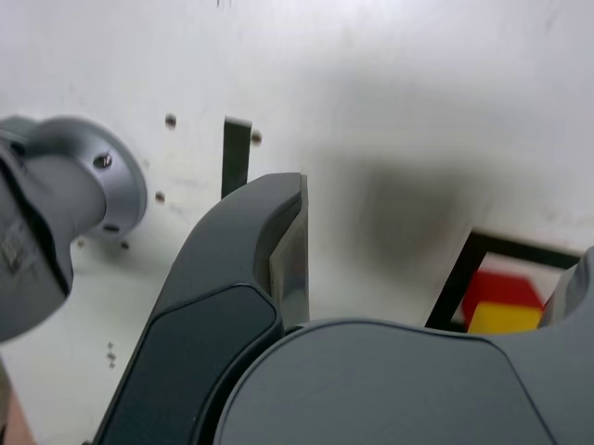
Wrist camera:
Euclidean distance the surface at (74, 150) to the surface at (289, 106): 6.5 inches.
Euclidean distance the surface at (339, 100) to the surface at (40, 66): 8.4 inches.
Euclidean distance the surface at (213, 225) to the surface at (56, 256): 7.9 inches.
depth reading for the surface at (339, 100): 9.1 inches.
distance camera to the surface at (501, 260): 10.5 inches.
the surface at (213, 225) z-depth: 3.6 inches.
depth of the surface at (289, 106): 9.4 inches.
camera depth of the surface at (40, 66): 10.0 inches.
